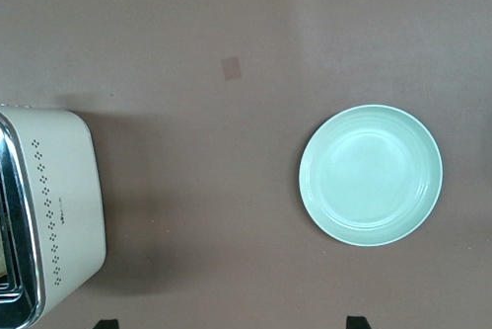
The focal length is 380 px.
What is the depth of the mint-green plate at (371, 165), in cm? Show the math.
Physical size ≈ 19.9 cm
Opposite edges: (300, 175), (442, 175)
Size in pixels = 442 - 300 = 142 px
Depth = focal length · physical size / size in pixels = 380 · 19.9 / 142 = 53.3 cm
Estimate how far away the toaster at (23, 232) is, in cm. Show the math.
Physical size ≈ 24.5 cm
Opposite edges: (23, 107), (23, 328)
Size in pixels = 328 - 107 = 221 px
Depth = focal length · physical size / size in pixels = 380 · 24.5 / 221 = 42.1 cm
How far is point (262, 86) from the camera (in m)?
0.541
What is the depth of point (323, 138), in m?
0.537
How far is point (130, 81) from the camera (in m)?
0.545
